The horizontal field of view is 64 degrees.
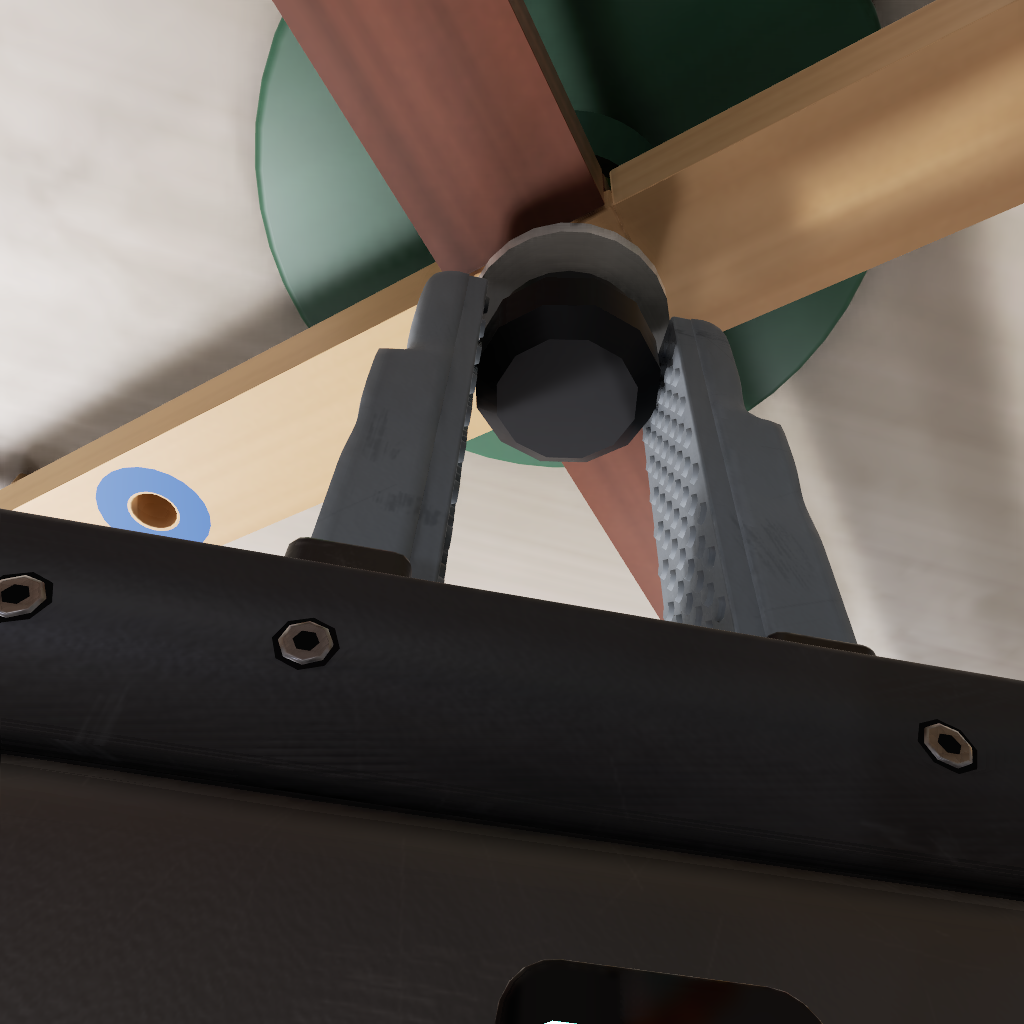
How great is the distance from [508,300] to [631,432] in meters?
0.031

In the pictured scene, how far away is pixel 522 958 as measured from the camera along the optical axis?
46 mm

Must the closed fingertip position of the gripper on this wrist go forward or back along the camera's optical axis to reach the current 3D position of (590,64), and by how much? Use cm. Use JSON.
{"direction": "forward", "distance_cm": 2.2}

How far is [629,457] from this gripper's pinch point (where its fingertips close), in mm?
38

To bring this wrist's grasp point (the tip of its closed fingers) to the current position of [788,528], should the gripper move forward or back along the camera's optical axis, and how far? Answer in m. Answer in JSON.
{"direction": "back", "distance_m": 0.046}

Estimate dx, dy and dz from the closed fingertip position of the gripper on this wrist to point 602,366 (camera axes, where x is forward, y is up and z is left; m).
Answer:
(-0.017, -0.007, -0.004)

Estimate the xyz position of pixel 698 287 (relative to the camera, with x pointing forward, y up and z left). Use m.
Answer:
(0.153, 0.042, -0.035)

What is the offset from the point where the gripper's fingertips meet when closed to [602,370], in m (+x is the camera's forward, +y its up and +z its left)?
(-0.016, -0.007, -0.004)

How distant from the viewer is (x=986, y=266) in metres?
0.208

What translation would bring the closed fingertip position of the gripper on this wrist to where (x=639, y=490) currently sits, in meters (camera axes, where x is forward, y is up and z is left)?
(0.035, -0.025, -0.018)

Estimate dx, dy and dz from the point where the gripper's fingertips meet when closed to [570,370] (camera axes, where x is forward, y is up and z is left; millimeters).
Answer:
(-16, -7, 1)

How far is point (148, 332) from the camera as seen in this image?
233mm

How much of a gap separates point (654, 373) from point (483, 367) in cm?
2.8

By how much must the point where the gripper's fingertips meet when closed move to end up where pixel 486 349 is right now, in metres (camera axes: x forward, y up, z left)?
(-0.013, -0.003, 0.014)

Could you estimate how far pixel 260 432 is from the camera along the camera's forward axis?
180 millimetres

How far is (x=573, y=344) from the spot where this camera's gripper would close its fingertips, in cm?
1.9

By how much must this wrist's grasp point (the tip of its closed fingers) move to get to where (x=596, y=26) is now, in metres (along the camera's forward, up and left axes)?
(0.018, 0.068, -0.007)

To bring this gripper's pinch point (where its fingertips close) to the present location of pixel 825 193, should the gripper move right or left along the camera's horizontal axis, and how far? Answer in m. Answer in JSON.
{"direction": "right", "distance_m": 0.043}

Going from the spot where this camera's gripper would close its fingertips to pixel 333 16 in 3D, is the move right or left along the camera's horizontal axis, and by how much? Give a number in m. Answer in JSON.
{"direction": "left", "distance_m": 0.038}

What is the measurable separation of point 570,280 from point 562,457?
0.030 m
